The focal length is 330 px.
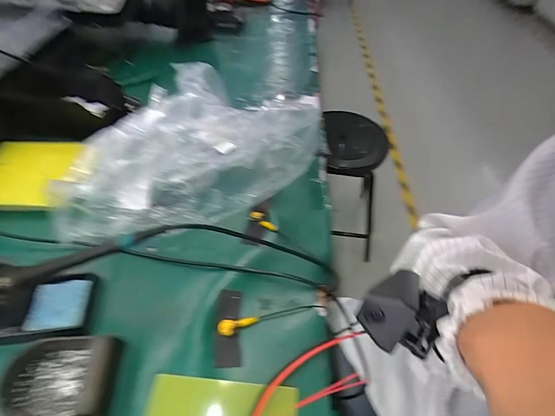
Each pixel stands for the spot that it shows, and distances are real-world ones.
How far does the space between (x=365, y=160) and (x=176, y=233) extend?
30.10 inches

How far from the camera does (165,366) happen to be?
337 millimetres

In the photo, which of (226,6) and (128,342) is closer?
(128,342)

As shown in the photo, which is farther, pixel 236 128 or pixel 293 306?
pixel 236 128

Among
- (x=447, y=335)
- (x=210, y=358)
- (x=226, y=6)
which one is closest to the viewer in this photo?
(x=447, y=335)

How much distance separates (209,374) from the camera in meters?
0.34

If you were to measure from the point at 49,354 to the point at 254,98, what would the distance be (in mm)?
564

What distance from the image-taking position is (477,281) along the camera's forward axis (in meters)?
0.19

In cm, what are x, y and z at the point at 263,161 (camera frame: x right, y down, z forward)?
(-2.2, -7.2, 51.5)

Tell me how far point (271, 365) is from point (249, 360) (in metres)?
0.02

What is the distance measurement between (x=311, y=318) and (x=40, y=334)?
295 mm

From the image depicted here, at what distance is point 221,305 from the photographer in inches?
15.08

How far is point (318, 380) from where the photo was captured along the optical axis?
0.34m

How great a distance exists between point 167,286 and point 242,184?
0.18m

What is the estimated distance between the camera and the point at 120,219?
43.4 cm

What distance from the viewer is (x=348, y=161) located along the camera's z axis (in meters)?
1.05

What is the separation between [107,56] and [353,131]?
0.78m

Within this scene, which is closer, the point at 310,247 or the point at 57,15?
the point at 310,247

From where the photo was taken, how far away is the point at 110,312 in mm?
379

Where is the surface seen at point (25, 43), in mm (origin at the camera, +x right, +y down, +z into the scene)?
(-464, -304, 603)

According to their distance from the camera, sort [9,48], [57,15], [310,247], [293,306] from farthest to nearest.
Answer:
1. [57,15]
2. [9,48]
3. [310,247]
4. [293,306]

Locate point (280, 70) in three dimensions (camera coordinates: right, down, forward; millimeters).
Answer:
(7, -332, 791)

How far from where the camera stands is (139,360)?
0.34 m
